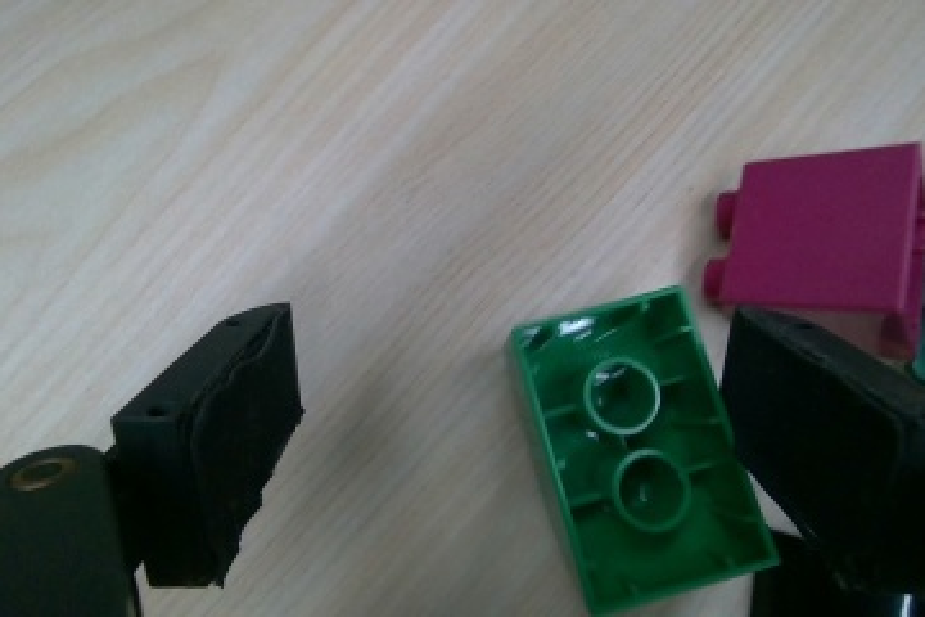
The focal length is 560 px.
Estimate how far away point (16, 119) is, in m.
0.131
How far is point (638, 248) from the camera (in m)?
0.126
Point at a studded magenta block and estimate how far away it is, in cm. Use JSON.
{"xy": [826, 214], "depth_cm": 10.3}
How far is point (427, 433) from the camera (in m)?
0.117
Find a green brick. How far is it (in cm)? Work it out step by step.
Location: (666, 533)
Opposite edges: (545, 480), (725, 419)
Size in pixels = √((725 - 545)² + (480 - 419)²) = 190 px
Physical size ≈ 3.1 cm
Distance from the camera = focal length · physical size / size in pixels = 560 · 3.1 / 190 = 9.1 cm
